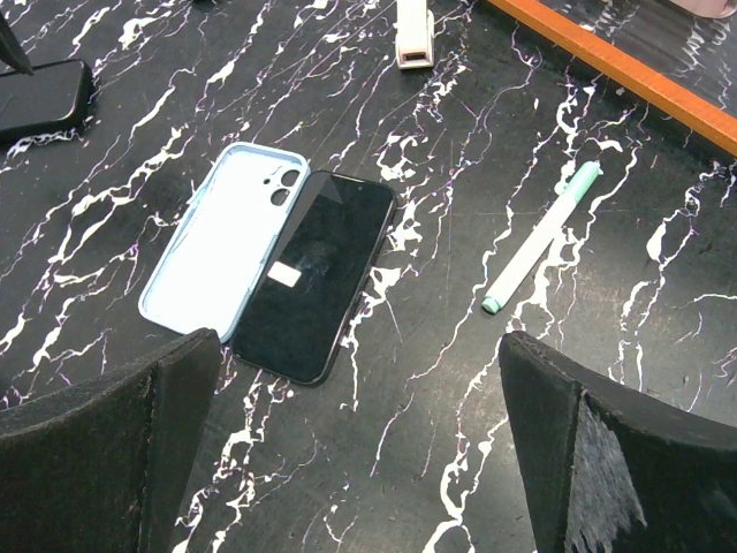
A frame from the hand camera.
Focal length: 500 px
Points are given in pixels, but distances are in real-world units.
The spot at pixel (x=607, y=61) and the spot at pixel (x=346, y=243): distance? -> roughly 21.8 centimetres
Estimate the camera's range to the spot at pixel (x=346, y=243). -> Roughly 34.0 centimetres.
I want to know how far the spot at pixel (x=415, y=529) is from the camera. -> It's roughly 27.2 centimetres from the lens.
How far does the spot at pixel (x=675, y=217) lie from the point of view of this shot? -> Around 31.0 centimetres.
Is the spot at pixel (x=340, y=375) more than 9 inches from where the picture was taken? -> yes
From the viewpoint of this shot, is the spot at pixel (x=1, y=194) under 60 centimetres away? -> yes
